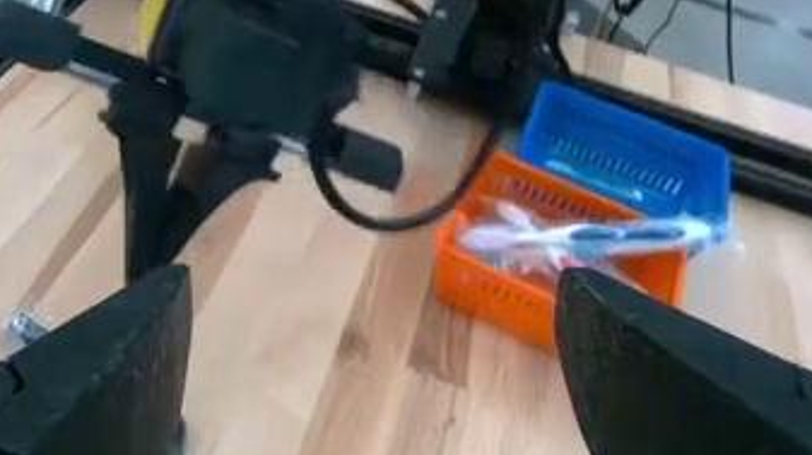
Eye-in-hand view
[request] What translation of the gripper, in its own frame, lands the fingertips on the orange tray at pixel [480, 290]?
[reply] right by 4.0in, down by 7.6in, forward by 13.4in
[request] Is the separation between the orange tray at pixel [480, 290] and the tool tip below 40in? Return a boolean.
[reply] true
